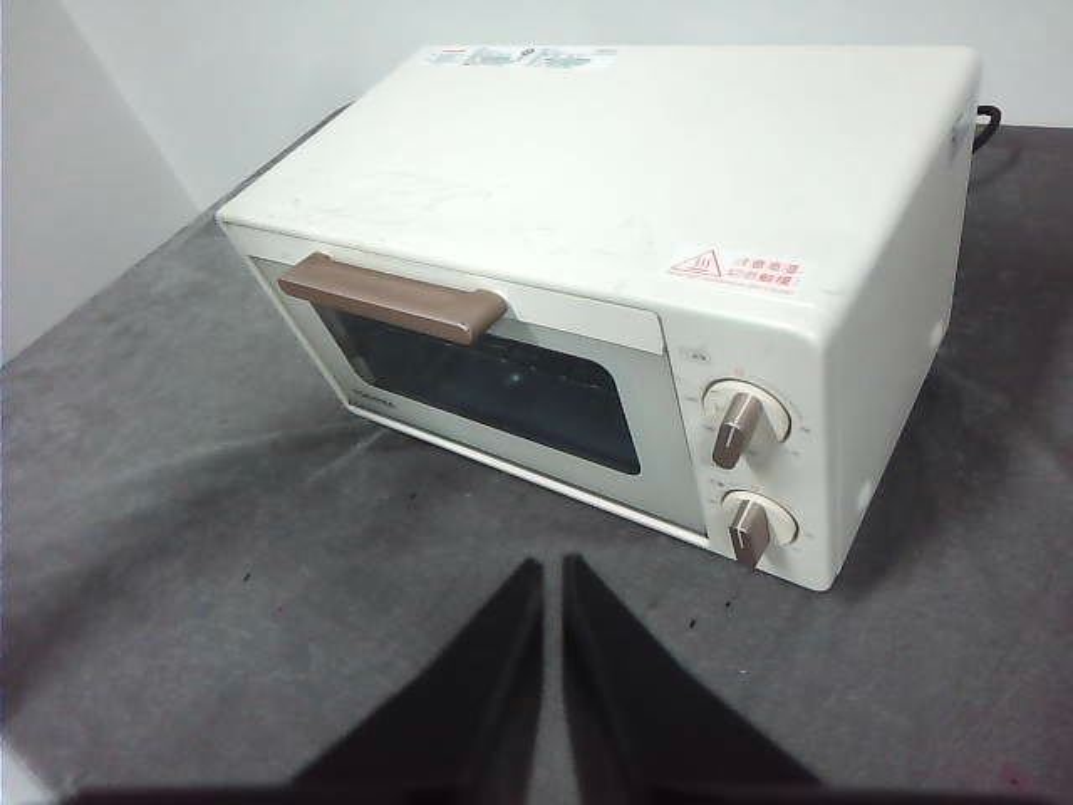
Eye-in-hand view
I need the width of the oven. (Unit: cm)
27.1 centimeters

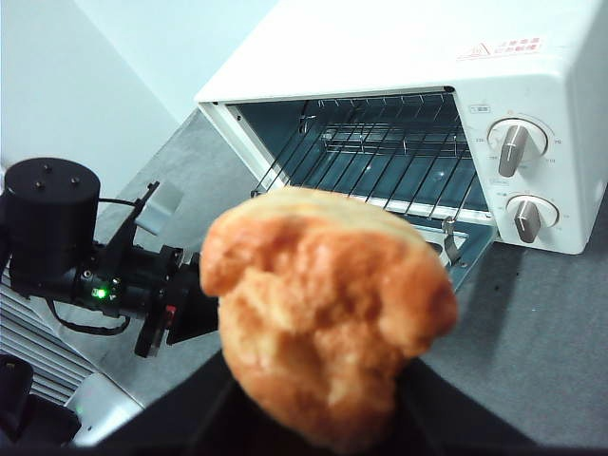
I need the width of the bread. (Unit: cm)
4.6 centimeters

